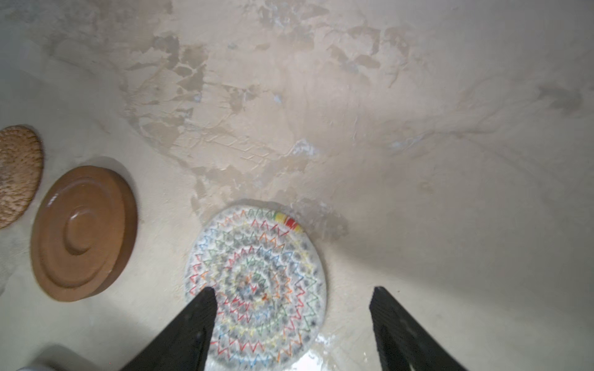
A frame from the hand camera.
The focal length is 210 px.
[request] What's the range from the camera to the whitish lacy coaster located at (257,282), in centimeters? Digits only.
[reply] 14.5
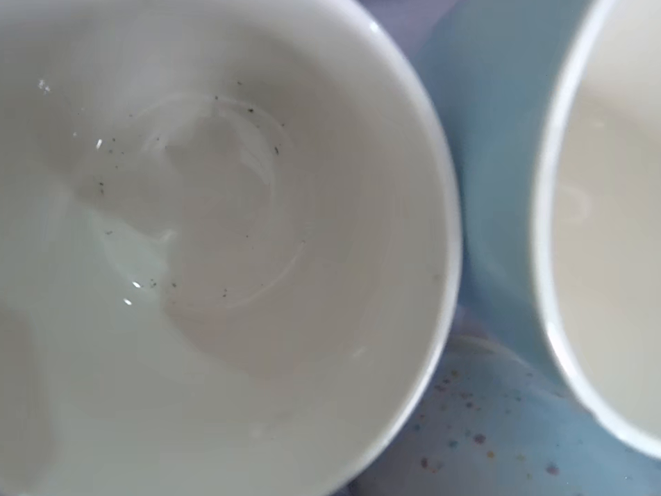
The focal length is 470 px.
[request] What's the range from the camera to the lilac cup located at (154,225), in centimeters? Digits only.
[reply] 13.6
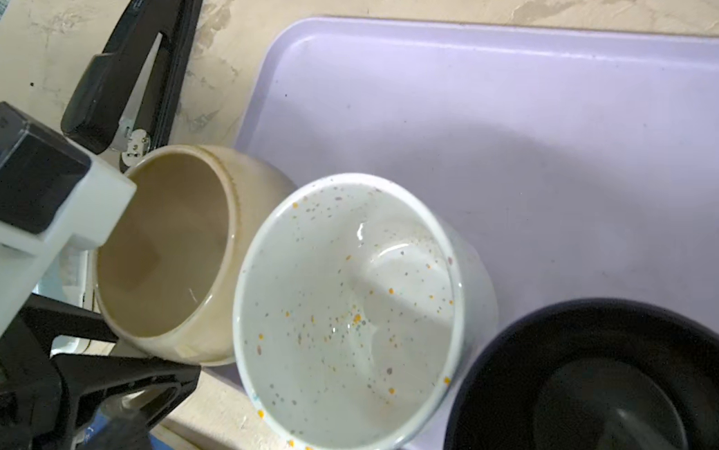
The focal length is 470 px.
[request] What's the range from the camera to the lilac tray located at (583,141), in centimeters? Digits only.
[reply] 23.0
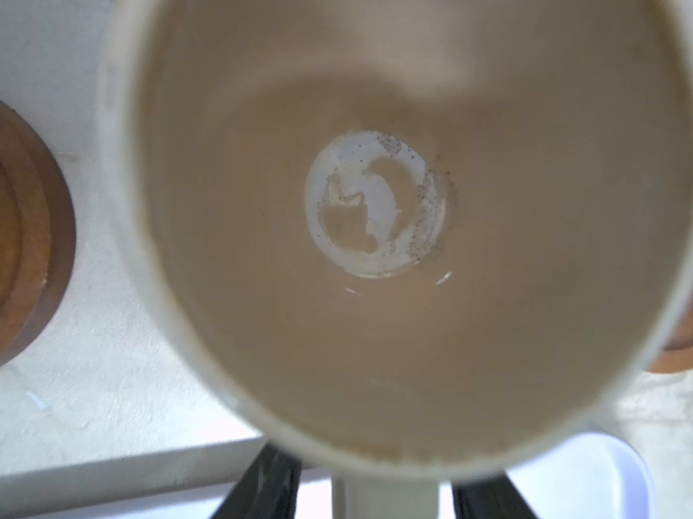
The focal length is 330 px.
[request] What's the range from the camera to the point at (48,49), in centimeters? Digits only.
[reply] 13.0
